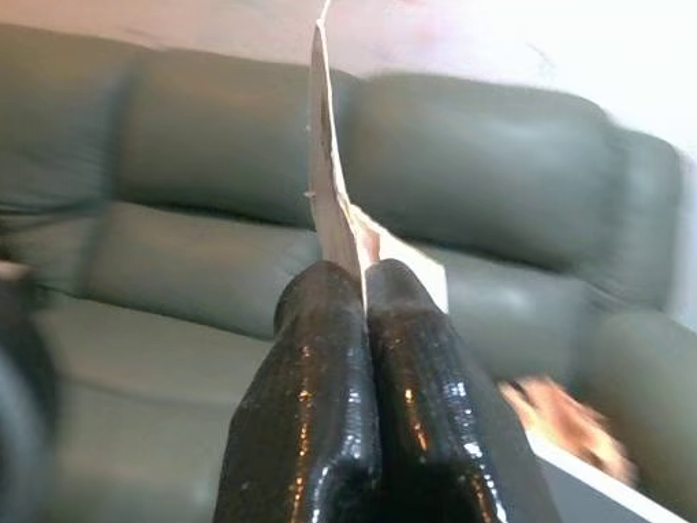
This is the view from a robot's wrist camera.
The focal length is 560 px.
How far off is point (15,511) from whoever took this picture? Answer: 34.9cm.
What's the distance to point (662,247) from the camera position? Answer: 106.1cm.
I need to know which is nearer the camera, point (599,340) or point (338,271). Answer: Point (338,271).
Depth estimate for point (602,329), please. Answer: 100.7cm.
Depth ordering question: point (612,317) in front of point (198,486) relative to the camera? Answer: No.
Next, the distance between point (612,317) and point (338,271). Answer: 105.0cm.
